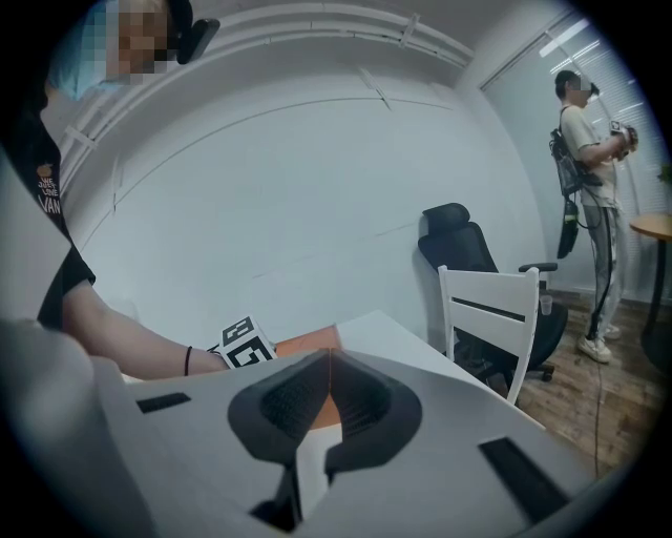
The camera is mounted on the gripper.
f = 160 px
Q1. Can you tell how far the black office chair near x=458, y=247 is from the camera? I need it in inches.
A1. About 33.0 inches.

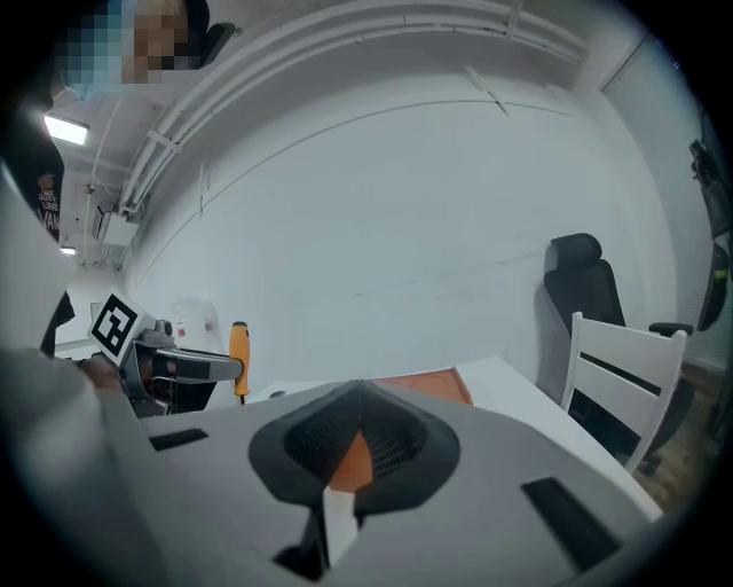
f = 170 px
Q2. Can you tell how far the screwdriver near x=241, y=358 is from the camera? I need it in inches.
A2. About 7.3 inches.

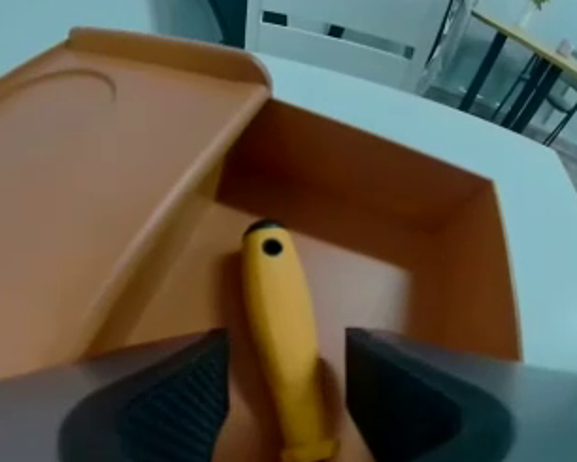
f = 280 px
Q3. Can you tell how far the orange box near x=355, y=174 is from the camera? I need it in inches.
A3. About 5.9 inches.

